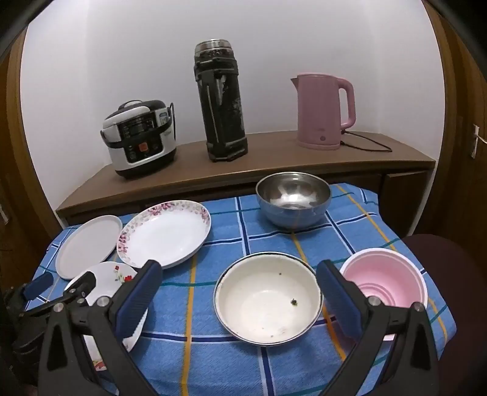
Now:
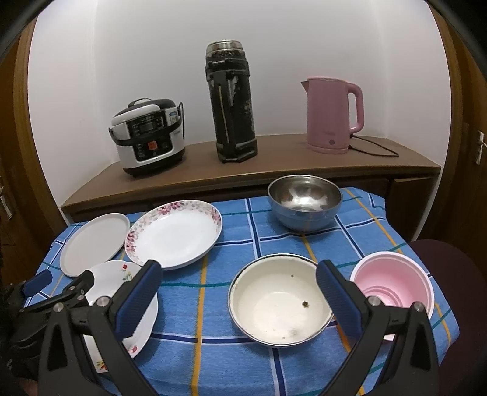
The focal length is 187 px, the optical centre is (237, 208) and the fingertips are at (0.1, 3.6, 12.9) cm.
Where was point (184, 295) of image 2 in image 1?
[173, 294]
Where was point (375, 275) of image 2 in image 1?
[365, 272]
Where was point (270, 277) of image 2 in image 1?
[258, 276]
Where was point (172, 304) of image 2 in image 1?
[162, 303]
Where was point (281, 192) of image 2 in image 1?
[269, 190]
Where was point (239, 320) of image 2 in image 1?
[225, 319]
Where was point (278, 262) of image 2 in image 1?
[265, 260]
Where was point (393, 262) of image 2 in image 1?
[385, 258]
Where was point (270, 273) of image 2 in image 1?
[257, 271]
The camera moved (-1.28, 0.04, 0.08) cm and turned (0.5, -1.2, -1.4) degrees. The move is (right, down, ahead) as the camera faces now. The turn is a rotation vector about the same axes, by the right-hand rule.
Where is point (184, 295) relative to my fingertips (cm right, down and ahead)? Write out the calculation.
Same point in image 1: (173, 294)
Lens distortion: too large to triangulate
Depth ≈ 21.6 cm
Right of the camera ≈ -6.9 cm
Down from the camera ≈ 11.3 cm
Offset = (right, down, depth) - fingertips = (-6.9, 11.3, 21.6) - (0.1, 3.6, 12.9) = (-7.0, 7.7, 8.7) cm
Would closing now pinch that exact spot? no
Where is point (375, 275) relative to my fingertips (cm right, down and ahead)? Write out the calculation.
Same point in image 1: (365, 272)
Lens distortion: too large to triangulate
Depth ≈ 17.2 cm
Right of the camera ≈ 17.0 cm
Down from the camera ≈ 8.3 cm
Offset = (right, down, depth) - fingertips = (17.0, 8.3, 17.2) - (0.1, 3.6, 12.9) = (16.9, 4.7, 4.3) cm
Would closing now pinch that exact spot? no
